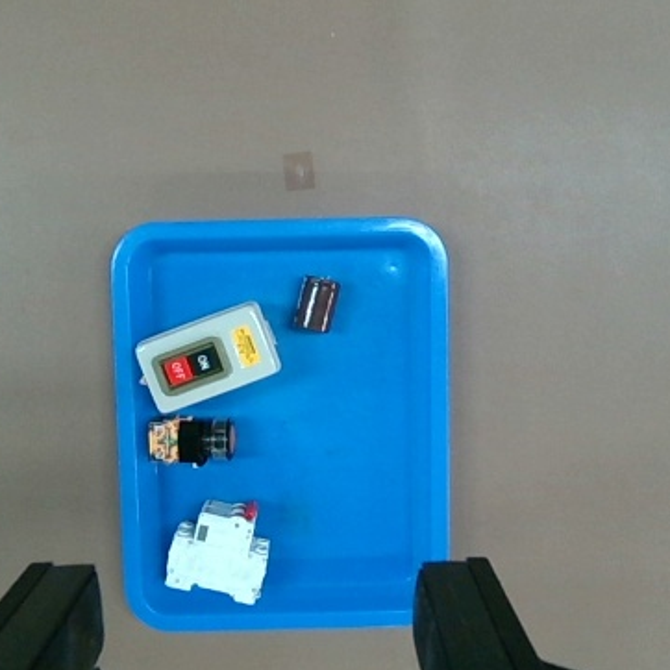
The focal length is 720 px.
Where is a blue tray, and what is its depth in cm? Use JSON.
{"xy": [341, 459], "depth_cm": 60.3}
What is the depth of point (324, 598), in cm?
59.4
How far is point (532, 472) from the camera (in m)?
0.606
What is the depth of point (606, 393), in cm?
60.0
